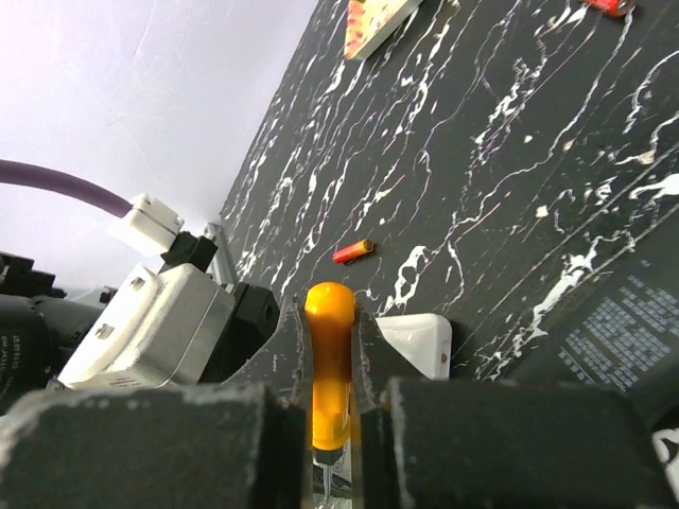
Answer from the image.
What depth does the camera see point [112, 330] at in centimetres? 13.5 centimetres
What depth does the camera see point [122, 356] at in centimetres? 12.7 centimetres
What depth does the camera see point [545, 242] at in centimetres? 20.5 centimetres
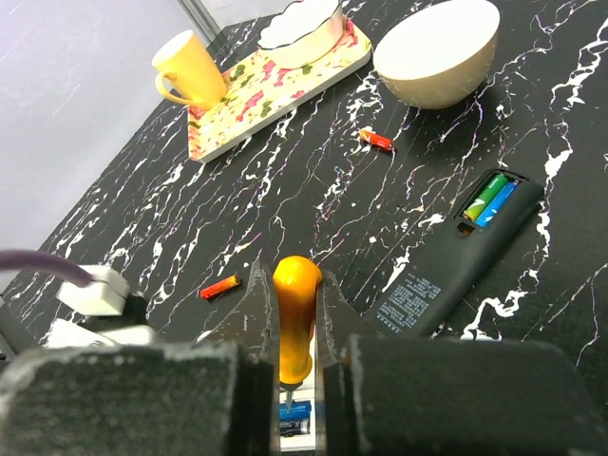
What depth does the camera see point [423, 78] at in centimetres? 32.3 centimetres
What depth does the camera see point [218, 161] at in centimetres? 52.6 centimetres
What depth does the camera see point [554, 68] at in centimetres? 34.0 centimetres
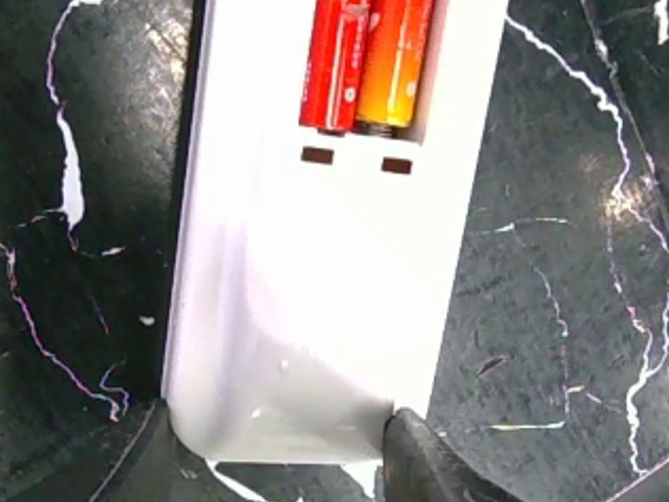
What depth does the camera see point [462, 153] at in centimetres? 14.1 centimetres
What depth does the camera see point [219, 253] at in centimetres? 13.7 centimetres
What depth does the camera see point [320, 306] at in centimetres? 14.1 centimetres
